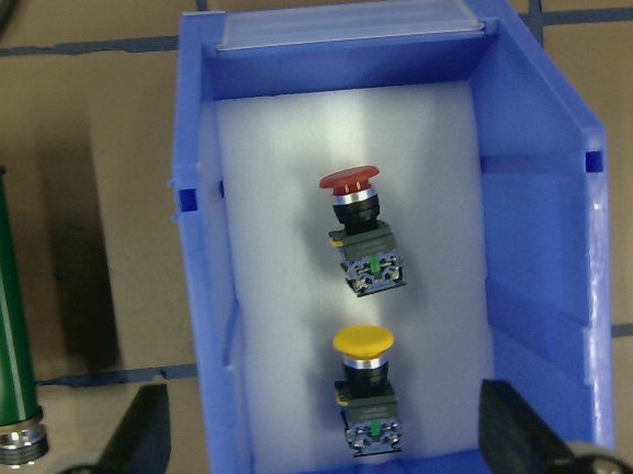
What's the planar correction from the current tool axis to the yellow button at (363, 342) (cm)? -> 3.9 centimetres to the right and 4.6 centimetres down.
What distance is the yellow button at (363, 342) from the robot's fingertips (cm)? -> 17.5 centimetres.
